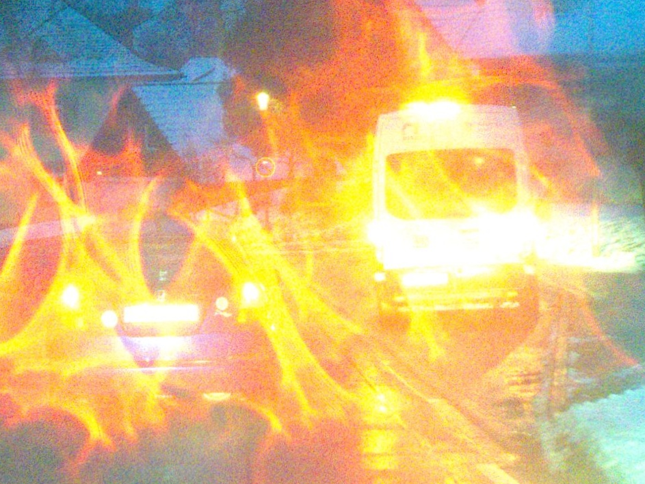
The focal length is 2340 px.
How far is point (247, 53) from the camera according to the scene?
245 ft

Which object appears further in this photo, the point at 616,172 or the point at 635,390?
the point at 616,172

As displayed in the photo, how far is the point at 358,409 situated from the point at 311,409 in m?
0.33

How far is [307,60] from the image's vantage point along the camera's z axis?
7034 cm

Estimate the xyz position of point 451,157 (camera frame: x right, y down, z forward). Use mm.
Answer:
(1557, -1016, 28296)

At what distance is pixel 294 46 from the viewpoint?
71.0 metres

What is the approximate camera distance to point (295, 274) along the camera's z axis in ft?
54.0

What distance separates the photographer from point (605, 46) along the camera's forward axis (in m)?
69.9

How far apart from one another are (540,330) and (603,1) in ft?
146

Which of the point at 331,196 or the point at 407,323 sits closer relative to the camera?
the point at 407,323

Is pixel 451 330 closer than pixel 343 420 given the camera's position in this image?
No

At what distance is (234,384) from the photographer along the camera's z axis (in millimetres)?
16288

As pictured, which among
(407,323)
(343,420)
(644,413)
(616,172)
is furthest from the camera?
(616,172)

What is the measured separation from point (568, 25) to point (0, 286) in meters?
56.6

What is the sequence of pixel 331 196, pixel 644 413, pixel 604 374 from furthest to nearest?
pixel 331 196 > pixel 604 374 > pixel 644 413

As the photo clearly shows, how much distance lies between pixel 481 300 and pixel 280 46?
143 feet

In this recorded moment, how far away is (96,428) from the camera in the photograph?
1622cm

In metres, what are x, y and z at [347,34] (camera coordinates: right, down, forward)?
(0.74, -6.26, 71.18)

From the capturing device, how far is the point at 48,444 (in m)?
16.2

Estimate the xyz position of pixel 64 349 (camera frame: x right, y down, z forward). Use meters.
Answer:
(-1.79, 0.74, 16.28)

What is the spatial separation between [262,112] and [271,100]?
0.55m

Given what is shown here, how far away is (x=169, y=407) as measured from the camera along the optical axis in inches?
641

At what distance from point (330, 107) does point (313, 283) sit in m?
54.0
